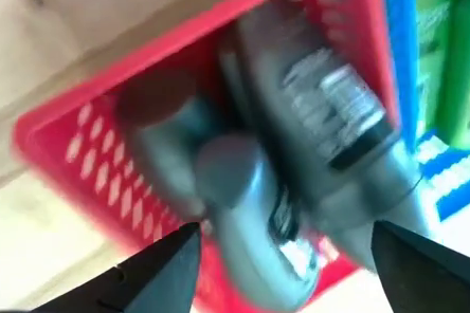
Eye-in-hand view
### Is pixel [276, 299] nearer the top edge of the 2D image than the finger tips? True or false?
False.

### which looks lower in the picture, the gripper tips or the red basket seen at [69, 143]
The gripper tips.

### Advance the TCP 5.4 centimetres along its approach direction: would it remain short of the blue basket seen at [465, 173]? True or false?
True.

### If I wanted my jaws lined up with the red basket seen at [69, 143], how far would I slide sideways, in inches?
Left 2.8 inches.

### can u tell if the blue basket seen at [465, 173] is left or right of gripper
Right.

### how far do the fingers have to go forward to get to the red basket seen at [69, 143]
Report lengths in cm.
0.8 centimetres.

